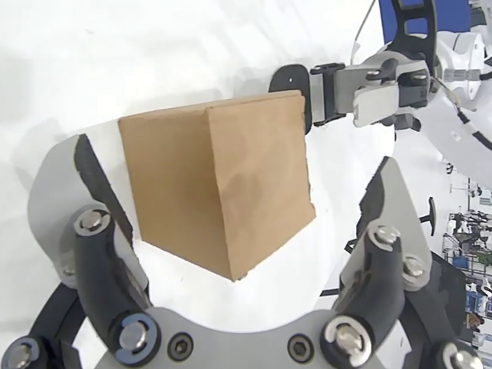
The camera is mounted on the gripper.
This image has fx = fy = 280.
| required jaw opening for the brown cardboard carton at x=218, y=174 | 10.6 centimeters |
| the brown cardboard carton at x=218, y=174 depth | 12.1 centimeters |
